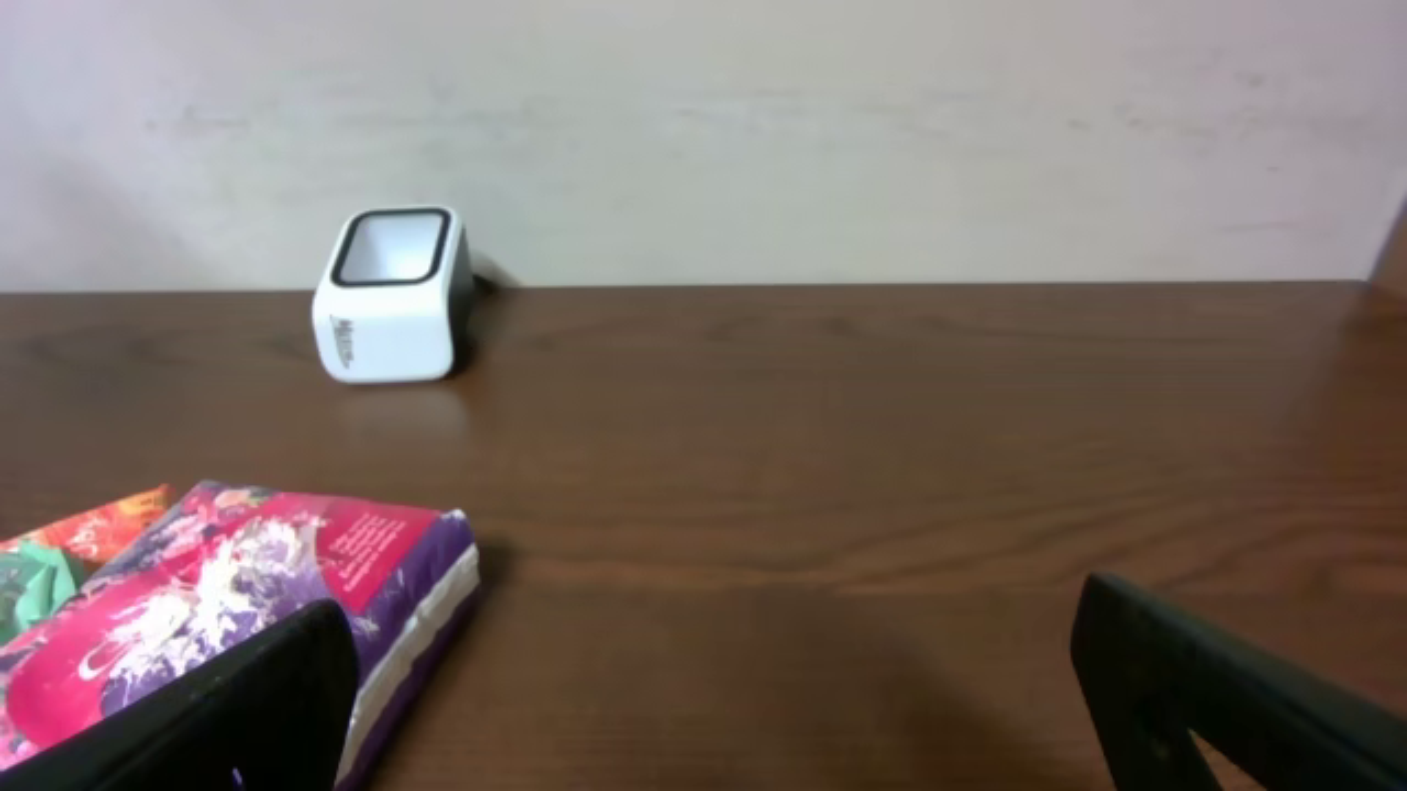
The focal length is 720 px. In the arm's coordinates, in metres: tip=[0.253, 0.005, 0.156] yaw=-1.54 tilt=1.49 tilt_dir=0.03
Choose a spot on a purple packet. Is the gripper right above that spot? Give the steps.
Purple packet: pixel (245, 598)
Where the gripper would land: below the picture
Error right in the picture ≈ -0.149 m
Error up in the picture ≈ 0.101 m
Picture right, in the arm's axes = (cos(yaw), sin(yaw)) = (cos(-1.54), sin(-1.54)) = (0.031, -1.000)
Picture up, in the arm's axes = (-sin(yaw), cos(yaw)) = (1.000, 0.031)
Move = error right × picture right + error up × picture up = -0.149 × (0.031, -1.000) + 0.101 × (1.000, 0.031) = (0.096, 0.152) m
Target = tip + move = (0.253, 0.005) + (0.096, 0.152) = (0.349, 0.157) m
Length of the move = √(0.096² + 0.152²) = 0.180 m
Lined up (within 0.02 m)? 0.180 ≥ 0.02, so no
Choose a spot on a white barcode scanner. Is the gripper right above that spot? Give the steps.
White barcode scanner: pixel (399, 291)
Where the gripper would land: below the picture
Error right in the picture ≈ -0.196 m
Error up in the picture ≈ 0.365 m
Picture right, in the arm's axes = (cos(yaw), sin(yaw)) = (cos(-1.54), sin(-1.54)) = (0.031, -1.000)
Picture up, in the arm's axes = (-sin(yaw), cos(yaw)) = (1.000, 0.031)
Move = error right × picture right + error up × picture up = -0.196 × (0.031, -1.000) + 0.365 × (1.000, 0.031) = (0.359, 0.207) m
Target = tip + move = (0.253, 0.005) + (0.359, 0.207) = (0.612, 0.212) m
Length of the move = √(0.359² + 0.207²) = 0.414 m
Lined up (within 0.02 m)? 0.414 ≥ 0.02, so no
